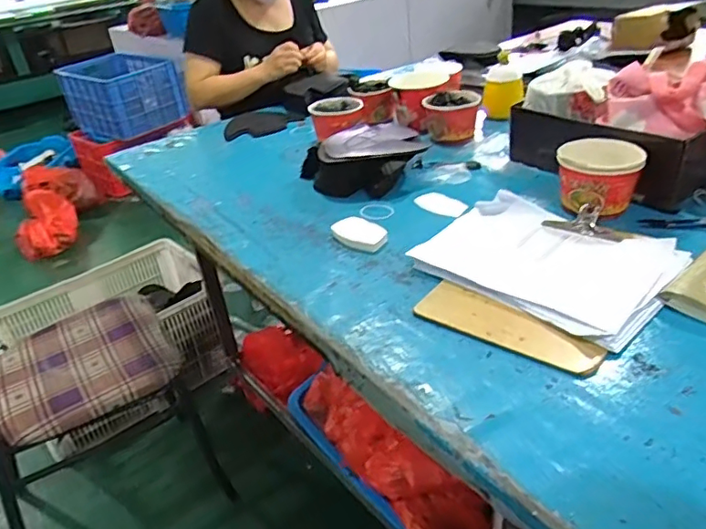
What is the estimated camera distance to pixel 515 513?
488 mm

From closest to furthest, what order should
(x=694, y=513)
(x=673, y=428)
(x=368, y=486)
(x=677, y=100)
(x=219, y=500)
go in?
1. (x=694, y=513)
2. (x=673, y=428)
3. (x=677, y=100)
4. (x=368, y=486)
5. (x=219, y=500)

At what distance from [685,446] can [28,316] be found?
1732mm

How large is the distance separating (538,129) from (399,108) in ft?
1.181

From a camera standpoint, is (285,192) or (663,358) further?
(285,192)

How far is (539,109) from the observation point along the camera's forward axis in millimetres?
965

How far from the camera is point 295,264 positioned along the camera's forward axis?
2.788ft

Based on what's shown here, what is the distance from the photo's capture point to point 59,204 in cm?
251.1

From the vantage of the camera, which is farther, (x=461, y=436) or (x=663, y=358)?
(x=663, y=358)

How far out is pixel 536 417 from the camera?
21.83 inches

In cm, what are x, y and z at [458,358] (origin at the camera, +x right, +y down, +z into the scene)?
(11.9, 10.6, 63.5)

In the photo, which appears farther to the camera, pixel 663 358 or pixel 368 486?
pixel 368 486

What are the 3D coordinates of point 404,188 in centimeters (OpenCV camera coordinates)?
(9.3, -13.7, 101.7)

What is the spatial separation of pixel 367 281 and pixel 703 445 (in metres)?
0.437

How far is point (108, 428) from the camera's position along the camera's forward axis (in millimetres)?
1558

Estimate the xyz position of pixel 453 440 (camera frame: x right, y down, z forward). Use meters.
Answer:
(0.097, 0.168, 0.540)

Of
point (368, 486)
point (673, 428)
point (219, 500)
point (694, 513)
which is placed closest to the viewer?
point (694, 513)

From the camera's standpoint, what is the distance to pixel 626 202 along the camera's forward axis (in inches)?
32.29

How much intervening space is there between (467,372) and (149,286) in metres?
1.491

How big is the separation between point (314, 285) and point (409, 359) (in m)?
0.211

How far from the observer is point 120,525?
1329 mm

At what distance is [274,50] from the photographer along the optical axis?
149.2 centimetres

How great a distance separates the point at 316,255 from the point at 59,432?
603 mm
